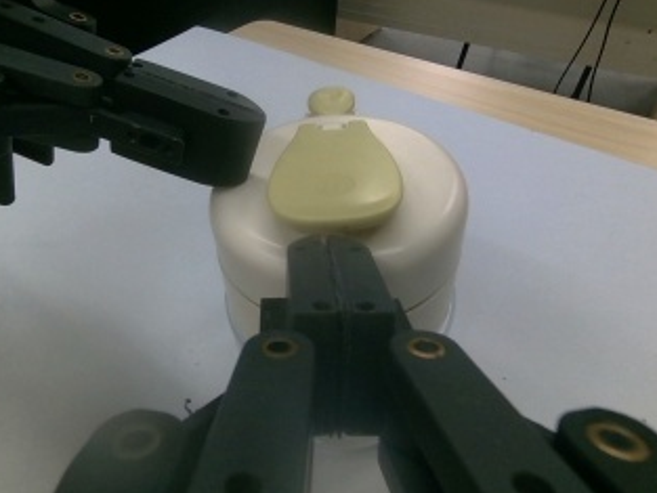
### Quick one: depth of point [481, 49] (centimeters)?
183.1 cm

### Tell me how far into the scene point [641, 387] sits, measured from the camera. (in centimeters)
21.3 cm

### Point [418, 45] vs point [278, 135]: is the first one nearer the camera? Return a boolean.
false

